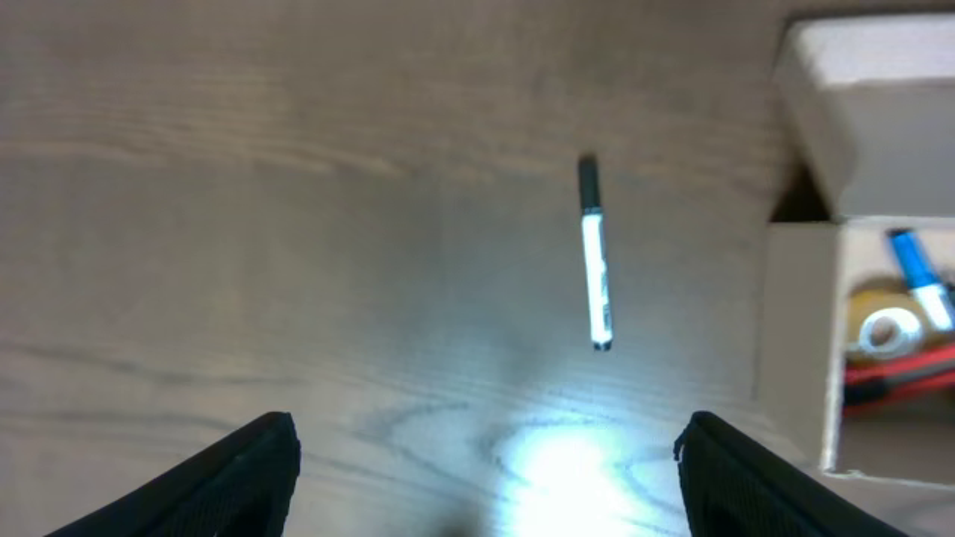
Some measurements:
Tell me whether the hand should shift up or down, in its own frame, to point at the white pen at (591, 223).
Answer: down
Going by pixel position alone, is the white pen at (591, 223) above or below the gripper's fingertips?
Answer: above
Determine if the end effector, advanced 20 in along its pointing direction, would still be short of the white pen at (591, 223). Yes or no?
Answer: no
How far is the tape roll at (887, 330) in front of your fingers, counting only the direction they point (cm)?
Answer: 20.3 cm
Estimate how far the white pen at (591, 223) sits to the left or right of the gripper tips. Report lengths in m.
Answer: right: 0.083 m
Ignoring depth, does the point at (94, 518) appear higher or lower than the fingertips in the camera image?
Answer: lower
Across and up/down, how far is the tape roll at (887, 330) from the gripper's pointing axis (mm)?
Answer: right: 275 mm, down: 108 mm
